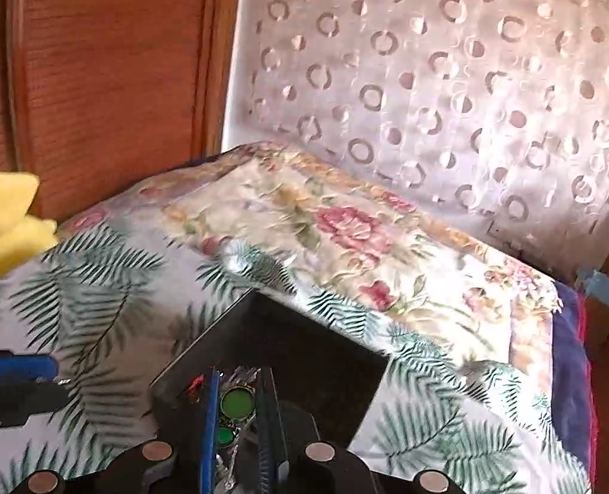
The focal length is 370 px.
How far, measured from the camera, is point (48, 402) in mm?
126

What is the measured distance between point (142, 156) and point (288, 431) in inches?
46.89

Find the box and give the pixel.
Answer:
[276, 358]

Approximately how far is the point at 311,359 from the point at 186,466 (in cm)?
23.5

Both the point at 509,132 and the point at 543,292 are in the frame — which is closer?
the point at 543,292

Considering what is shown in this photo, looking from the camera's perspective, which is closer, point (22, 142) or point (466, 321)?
point (22, 142)

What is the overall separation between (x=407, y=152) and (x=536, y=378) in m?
1.448

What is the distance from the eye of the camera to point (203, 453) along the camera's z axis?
2.85 inches

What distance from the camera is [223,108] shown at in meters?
2.213

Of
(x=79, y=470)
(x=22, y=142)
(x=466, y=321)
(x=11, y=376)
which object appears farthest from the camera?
(x=466, y=321)

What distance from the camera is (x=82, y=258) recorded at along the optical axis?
1.206 ft

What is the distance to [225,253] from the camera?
0.775m

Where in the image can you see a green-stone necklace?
(238, 405)

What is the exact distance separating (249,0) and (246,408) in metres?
2.362

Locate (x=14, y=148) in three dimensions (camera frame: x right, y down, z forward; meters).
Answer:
(-0.680, -0.268, 0.670)

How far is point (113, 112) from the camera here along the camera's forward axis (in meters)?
0.912

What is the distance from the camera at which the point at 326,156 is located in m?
2.165

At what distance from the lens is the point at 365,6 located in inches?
65.38

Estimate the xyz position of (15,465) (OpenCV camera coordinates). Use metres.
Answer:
(-0.201, 0.155, 0.168)
